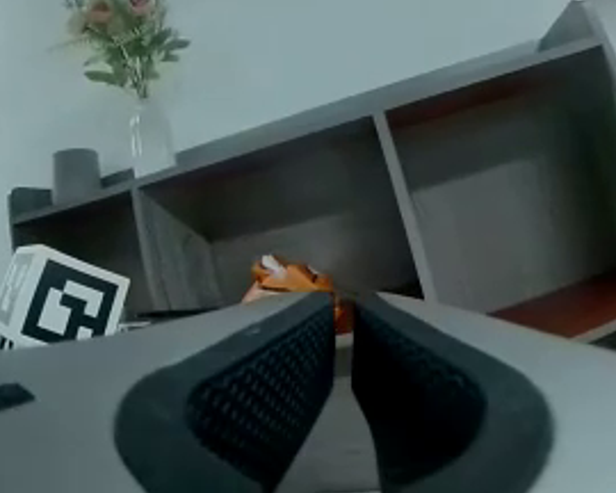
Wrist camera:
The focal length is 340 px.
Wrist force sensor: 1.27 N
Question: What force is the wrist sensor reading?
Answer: The wrist force sensor reads 1.27 N.

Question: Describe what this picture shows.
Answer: Two dark, textured gripper fingers point across a pale surface towards a crumpled orange-and-white item, with a grey shelf unit, a vase of flowers and a white cube with a black-and-white marker around it.

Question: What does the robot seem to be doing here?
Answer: It seems to be reaching for or handling the crumpled orange-and-white item.

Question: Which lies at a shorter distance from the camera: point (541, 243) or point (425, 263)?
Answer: Point (425, 263).

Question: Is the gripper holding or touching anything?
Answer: Possibly the orange-and-white item; it's unclear

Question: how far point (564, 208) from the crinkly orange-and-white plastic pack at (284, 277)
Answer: 0.362 metres.

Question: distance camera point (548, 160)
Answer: 0.378 metres.

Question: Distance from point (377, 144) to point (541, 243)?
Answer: 0.257 metres.

